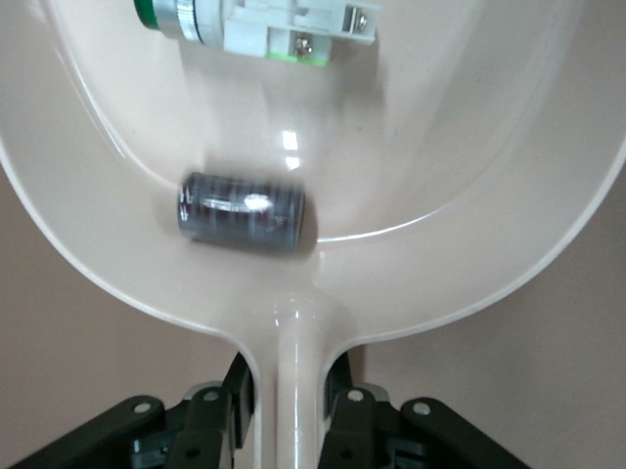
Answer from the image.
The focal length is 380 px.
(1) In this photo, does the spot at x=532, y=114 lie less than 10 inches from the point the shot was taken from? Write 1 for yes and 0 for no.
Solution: 1
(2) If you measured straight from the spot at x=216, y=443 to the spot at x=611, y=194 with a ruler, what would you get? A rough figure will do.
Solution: 8 inches
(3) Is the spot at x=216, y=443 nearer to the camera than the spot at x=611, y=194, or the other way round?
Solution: the spot at x=216, y=443
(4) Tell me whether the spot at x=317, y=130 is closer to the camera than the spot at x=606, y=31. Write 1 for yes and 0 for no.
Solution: 0
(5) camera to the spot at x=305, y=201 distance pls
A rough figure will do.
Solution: 7 inches
